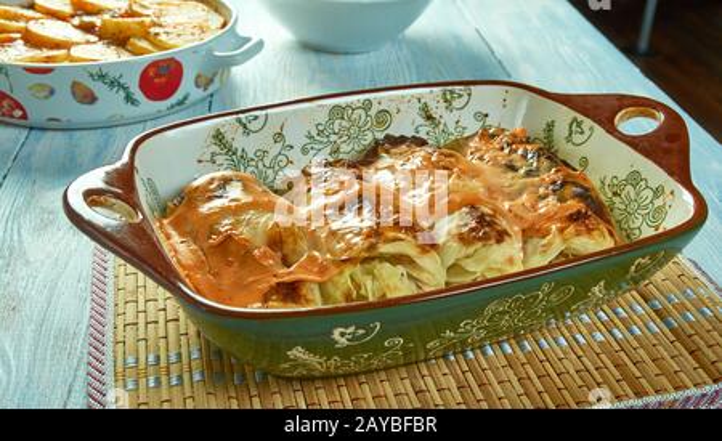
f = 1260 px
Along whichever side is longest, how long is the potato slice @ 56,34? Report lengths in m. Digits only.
0.048
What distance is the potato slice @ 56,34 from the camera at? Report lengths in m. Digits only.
0.848
